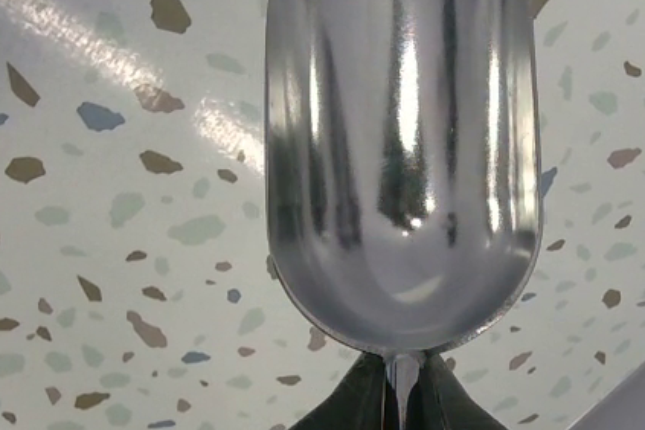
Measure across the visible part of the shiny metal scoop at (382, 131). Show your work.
Actual size: about 5.9 cm
Edges: (266, 131), (537, 131)
Size in pixels = 537 - 266 = 271 px
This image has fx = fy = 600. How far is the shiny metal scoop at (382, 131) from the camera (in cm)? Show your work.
Distance = focal length * actual size / size in pixels = 600 * 5.9 / 271 = 13.1 cm
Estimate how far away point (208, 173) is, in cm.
29.4
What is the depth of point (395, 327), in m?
0.123
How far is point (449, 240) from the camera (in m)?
0.123
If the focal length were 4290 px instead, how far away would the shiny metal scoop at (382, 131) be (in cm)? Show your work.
Distance = focal length * actual size / size in pixels = 4290 * 5.9 / 271 = 93.4 cm
